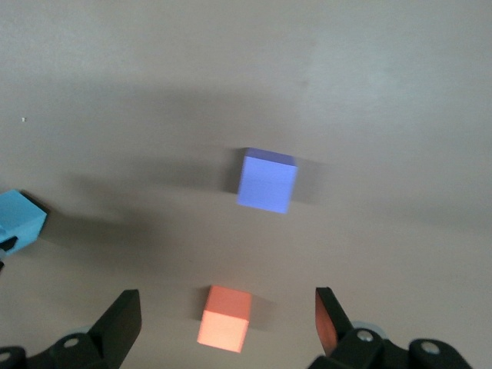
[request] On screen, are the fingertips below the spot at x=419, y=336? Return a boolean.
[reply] False.
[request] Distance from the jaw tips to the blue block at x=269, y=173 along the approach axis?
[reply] About 180 millimetres, forward only.
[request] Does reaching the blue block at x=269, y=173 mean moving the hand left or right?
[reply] The blue block at x=269, y=173? right.
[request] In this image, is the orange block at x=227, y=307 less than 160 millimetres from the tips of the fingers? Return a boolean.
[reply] false
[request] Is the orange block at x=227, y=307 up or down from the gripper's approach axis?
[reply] Move down.
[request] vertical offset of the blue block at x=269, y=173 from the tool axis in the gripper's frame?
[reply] It's 53 millimetres up in the gripper's frame.
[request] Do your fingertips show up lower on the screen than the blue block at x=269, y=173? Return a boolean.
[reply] True.
